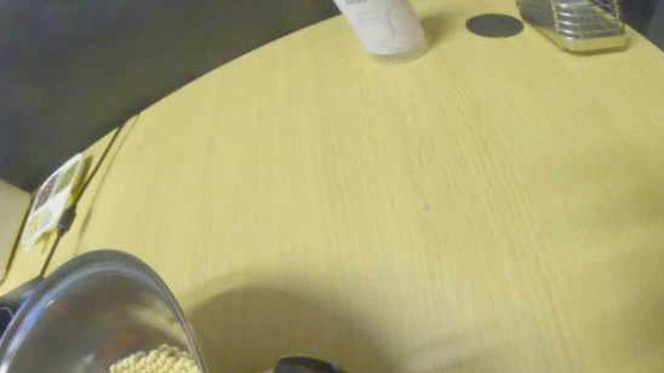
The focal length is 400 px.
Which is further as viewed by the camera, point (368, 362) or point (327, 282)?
point (327, 282)

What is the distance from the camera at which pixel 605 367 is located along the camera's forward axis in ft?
0.454

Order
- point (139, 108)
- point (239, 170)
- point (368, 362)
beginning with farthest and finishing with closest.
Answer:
point (139, 108), point (239, 170), point (368, 362)

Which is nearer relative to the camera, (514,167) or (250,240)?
(514,167)

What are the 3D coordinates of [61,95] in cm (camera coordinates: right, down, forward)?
(-40.4, -19.4, 48.9)

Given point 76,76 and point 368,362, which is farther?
point 76,76

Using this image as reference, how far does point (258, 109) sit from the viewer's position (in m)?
0.400

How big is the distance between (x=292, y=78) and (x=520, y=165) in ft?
0.869

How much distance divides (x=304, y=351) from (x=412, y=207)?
0.123 metres

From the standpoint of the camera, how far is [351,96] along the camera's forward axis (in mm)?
345

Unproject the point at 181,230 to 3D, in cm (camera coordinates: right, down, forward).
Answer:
(-13.9, 4.2, 34.0)

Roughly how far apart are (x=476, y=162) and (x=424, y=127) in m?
0.055

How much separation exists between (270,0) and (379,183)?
328 mm

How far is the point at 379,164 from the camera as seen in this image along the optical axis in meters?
0.281

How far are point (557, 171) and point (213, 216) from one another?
0.892 feet

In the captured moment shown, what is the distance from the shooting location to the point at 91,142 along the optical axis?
59.1cm

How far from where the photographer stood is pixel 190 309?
0.276 m

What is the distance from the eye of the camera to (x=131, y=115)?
1.845 feet

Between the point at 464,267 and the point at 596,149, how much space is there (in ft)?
0.430

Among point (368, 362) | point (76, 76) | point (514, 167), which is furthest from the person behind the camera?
point (76, 76)

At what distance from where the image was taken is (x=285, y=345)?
0.726ft

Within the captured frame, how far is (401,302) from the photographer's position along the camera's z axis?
0.209 m

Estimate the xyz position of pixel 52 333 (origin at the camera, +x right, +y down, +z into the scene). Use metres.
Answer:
(-0.188, 0.099, 0.194)
